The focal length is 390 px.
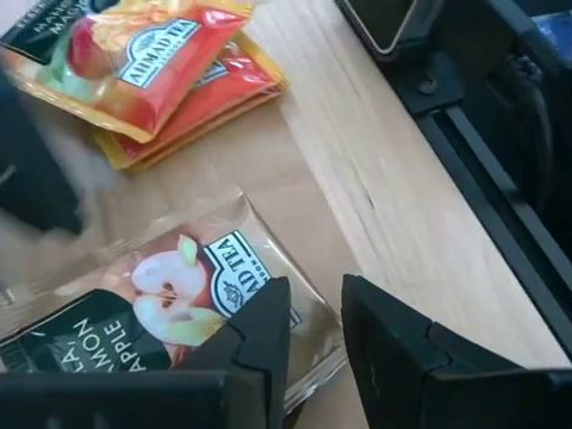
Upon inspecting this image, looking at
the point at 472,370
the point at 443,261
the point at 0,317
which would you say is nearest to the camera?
the point at 472,370

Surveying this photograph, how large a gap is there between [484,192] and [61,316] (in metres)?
0.138

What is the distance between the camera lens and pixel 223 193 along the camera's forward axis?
0.126 metres

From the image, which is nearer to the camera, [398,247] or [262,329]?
[262,329]

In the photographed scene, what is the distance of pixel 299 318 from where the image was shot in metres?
0.108

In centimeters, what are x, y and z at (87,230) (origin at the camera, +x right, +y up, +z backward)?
(-6.2, -0.5, -11.9)

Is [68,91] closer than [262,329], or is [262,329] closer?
[262,329]

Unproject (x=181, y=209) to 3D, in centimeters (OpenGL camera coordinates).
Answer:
(-3.3, 0.2, -12.3)

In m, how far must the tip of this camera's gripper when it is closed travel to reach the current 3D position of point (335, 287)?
0.011

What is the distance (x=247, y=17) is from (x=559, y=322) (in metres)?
0.141

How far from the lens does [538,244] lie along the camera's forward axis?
0.127m

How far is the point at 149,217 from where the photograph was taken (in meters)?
0.122

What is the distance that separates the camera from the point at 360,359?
3.53 inches

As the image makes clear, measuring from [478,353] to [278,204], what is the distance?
0.250 ft

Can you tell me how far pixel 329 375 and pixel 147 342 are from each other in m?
0.050

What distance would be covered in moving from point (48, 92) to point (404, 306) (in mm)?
124

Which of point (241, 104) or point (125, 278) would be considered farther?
point (241, 104)

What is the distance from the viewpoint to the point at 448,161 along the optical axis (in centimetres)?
13.7

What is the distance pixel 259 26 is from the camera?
155mm

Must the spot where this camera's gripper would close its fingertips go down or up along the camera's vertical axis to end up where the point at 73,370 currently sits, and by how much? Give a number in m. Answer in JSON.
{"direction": "down", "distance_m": 0.021}

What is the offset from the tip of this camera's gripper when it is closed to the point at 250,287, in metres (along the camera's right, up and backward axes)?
(-0.018, -0.001, -0.003)

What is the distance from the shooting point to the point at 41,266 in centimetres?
11.4

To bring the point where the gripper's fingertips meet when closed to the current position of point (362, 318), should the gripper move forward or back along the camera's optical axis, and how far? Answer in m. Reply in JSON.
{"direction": "back", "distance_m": 0.023}

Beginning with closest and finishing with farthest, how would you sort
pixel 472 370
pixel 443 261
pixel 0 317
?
pixel 472 370
pixel 0 317
pixel 443 261

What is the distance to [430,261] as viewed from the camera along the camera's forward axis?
0.403 feet

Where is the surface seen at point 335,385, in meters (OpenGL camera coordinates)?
(0.014, -0.048, -0.107)

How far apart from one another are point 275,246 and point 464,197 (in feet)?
0.220
